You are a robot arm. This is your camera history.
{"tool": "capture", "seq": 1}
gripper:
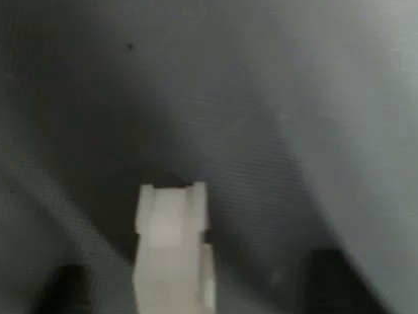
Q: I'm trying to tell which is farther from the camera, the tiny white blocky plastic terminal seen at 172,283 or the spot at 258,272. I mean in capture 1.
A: spot at 258,272
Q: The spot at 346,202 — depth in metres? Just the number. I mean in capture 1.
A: 0.114
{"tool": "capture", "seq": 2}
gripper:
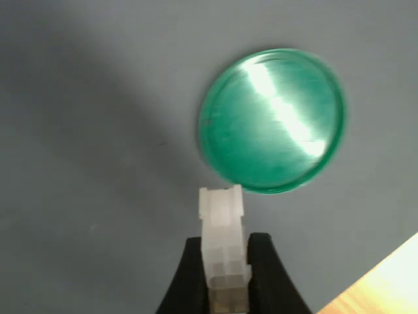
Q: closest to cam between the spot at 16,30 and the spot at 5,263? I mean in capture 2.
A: spot at 16,30
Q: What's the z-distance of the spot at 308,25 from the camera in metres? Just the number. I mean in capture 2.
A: 0.221
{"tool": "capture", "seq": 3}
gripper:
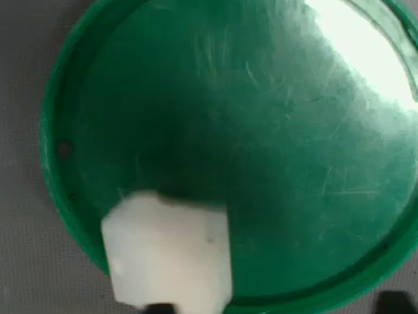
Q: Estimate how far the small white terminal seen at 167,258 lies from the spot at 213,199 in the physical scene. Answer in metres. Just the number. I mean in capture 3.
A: 0.020
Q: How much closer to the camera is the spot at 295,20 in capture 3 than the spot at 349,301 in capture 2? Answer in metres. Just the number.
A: 0.159
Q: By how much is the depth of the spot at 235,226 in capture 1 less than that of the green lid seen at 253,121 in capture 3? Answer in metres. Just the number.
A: 0.026
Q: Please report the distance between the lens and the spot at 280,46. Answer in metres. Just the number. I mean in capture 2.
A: 0.223
